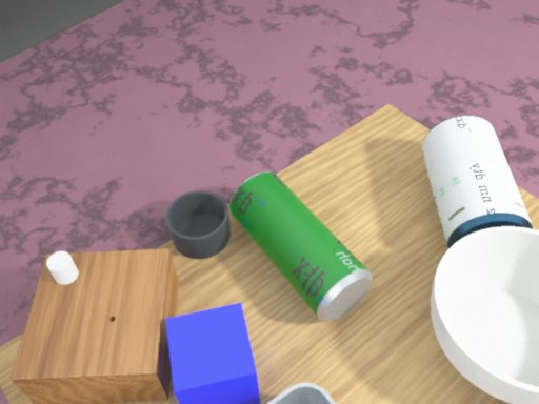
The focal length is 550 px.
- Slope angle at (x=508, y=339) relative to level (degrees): 0
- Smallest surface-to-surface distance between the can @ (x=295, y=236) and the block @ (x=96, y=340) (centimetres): 6.8
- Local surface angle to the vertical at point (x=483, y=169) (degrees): 88
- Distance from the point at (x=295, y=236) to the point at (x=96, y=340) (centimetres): 16.3
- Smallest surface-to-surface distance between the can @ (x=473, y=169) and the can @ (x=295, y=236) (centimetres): 7.2
